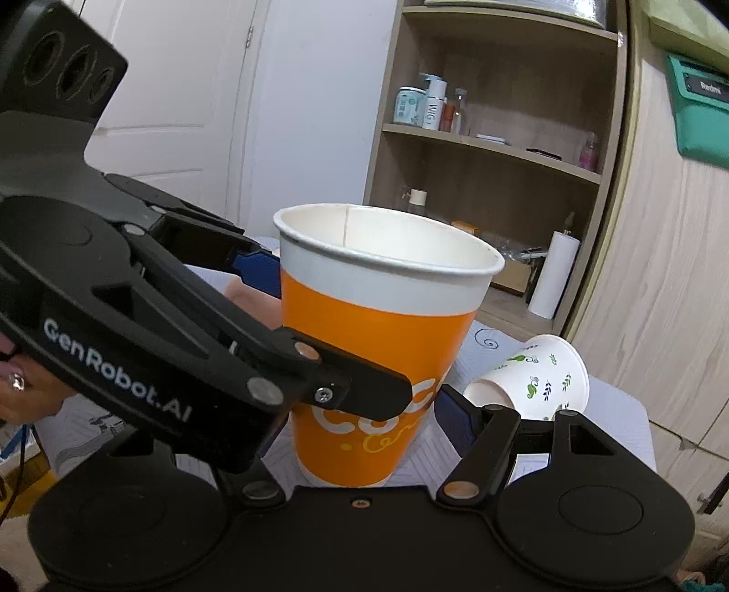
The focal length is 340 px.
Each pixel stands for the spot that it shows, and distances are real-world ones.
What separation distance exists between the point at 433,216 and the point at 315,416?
2.914 feet

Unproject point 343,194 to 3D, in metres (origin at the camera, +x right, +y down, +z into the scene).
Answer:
(-0.058, -0.443, 1.178)

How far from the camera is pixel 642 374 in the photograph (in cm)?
43.8

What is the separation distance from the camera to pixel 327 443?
13.8cm

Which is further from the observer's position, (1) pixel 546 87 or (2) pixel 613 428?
(1) pixel 546 87

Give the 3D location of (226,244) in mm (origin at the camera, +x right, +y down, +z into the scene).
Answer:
(-63, -34, 151)

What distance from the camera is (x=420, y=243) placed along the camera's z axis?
0.478ft

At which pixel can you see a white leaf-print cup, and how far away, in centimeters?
(532, 378), 19.9 centimeters

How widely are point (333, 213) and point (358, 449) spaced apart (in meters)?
0.102

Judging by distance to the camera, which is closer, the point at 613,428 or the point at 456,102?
the point at 613,428

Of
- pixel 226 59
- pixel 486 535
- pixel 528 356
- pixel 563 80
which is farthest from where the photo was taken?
pixel 226 59

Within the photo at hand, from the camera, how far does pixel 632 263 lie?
0.412m

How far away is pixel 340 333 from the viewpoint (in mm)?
109

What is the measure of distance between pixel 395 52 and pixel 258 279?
0.701m

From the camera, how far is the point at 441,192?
2.957ft

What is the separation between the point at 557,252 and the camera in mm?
593

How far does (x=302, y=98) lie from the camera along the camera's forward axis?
44.58 inches

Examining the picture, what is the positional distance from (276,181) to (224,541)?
1.473 m
